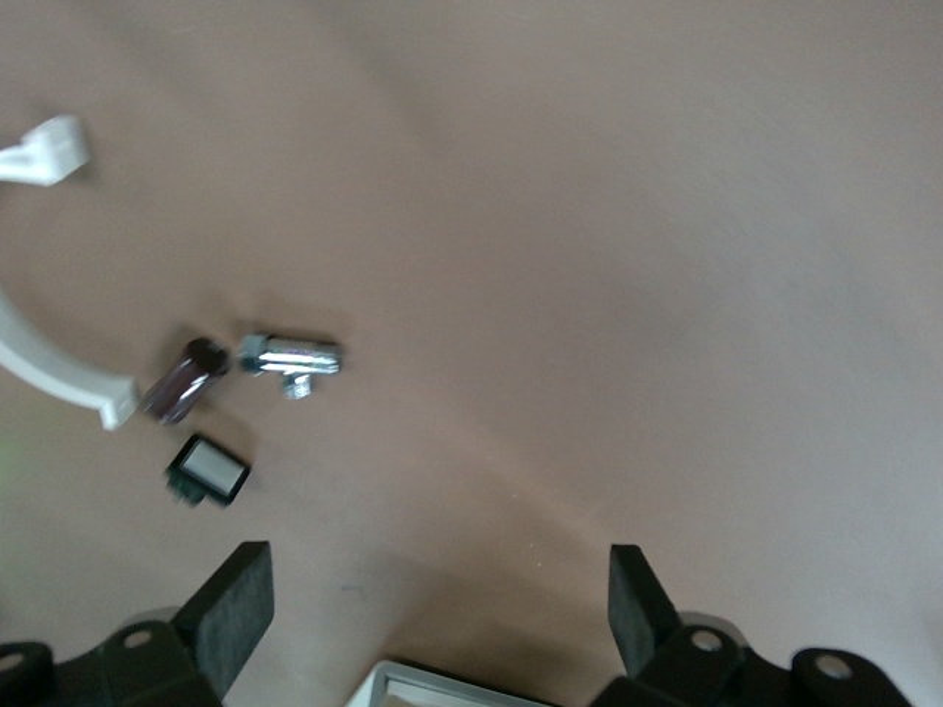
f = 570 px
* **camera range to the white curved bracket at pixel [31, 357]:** 37 centimeters
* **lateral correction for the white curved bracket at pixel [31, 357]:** left
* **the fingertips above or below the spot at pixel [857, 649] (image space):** above
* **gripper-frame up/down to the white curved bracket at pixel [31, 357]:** 5 centimeters up
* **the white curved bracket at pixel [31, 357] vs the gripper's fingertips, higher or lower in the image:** higher
